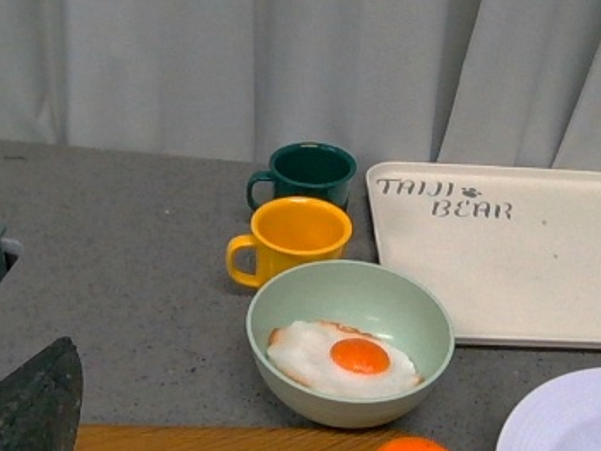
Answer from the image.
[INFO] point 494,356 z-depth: 50.8 centimeters
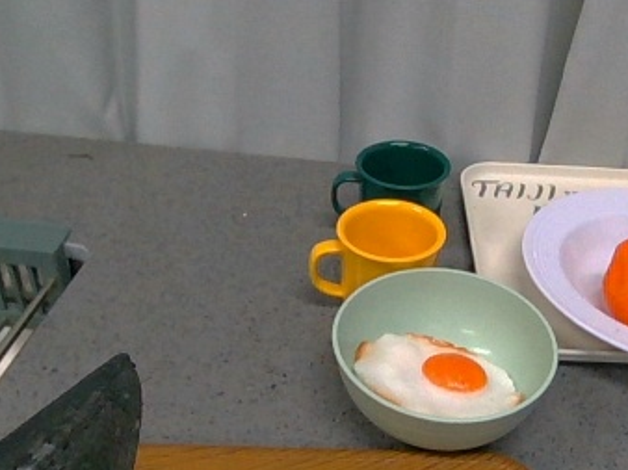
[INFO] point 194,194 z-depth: 70.0 centimeters
